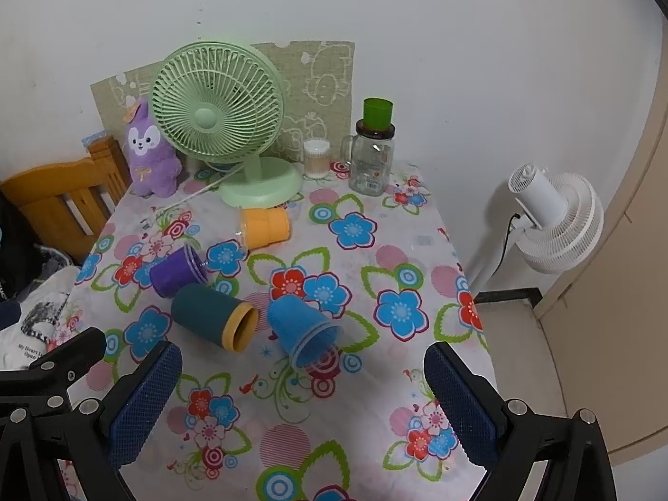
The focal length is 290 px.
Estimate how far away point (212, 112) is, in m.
0.360
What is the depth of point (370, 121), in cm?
46.5
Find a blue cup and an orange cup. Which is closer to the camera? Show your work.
Blue cup: at (305, 328), depth ≈ 31.5 cm
Orange cup: at (264, 226), depth ≈ 45.0 cm
Comparison: 31.5 < 45.0
Closer: blue cup
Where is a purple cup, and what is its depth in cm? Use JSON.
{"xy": [177, 272], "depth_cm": 39.0}
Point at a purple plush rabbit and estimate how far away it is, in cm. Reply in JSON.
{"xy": [148, 150], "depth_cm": 52.9}
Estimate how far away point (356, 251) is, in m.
0.476
